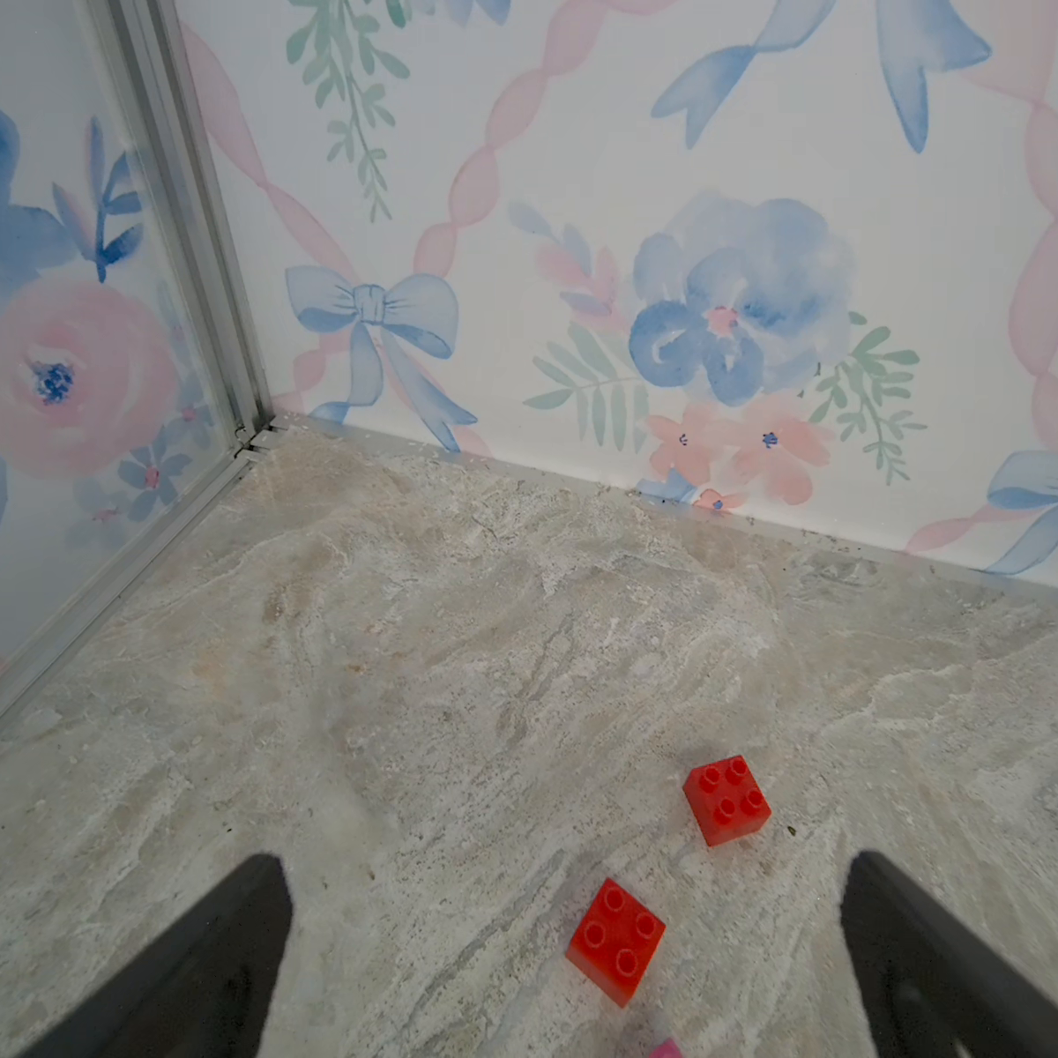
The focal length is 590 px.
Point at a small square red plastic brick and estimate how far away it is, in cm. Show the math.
Location: (618, 935)
Opposite edges: (581, 922), (649, 962)
Size in pixels = sqrt((649 - 581)**2 + (962 - 922)**2) = 79 px
Real size ~ 3.2 cm
Depth = focal length * real size / size in pixels = 590 * 3.2 / 79 = 23.9 cm
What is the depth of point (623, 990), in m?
0.243
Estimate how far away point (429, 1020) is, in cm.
24.3
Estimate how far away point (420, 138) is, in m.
0.390
